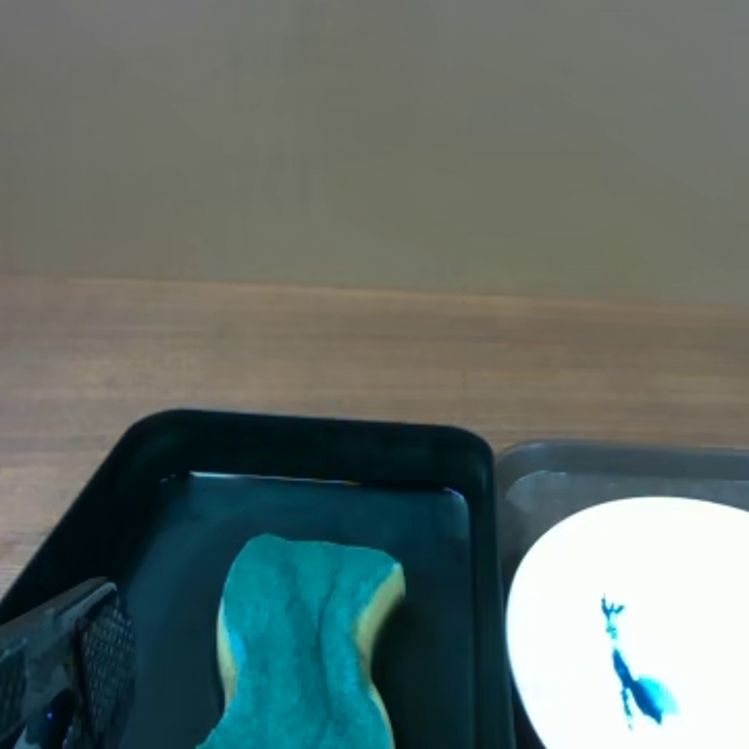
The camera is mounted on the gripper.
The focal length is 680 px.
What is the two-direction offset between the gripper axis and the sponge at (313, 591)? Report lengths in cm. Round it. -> left 6 centimetres, then down 12 centimetres
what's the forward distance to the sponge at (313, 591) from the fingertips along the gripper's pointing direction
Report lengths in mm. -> 131 millimetres
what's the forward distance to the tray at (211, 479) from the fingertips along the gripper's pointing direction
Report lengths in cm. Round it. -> 23 centimetres
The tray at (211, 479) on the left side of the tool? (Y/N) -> Y
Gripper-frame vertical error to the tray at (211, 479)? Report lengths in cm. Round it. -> down 14 centimetres
